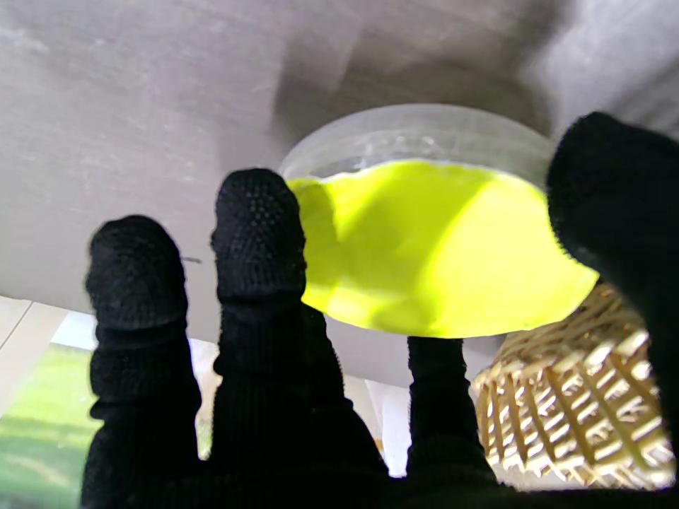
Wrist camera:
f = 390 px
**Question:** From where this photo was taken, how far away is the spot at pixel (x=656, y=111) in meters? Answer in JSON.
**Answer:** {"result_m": 0.10}

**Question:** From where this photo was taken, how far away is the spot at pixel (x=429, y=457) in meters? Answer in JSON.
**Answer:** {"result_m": 0.12}

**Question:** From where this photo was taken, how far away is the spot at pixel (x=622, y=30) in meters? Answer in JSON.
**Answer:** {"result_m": 0.08}

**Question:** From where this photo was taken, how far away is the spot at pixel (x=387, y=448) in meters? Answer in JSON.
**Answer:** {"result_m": 0.45}

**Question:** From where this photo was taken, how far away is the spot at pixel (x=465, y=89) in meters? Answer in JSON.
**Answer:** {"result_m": 0.10}

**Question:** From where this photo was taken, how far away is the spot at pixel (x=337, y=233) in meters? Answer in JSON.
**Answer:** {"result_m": 0.10}

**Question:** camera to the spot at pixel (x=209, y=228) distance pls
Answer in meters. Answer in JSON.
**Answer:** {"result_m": 0.19}

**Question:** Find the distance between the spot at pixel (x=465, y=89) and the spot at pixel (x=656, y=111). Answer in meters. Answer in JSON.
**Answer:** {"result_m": 0.05}

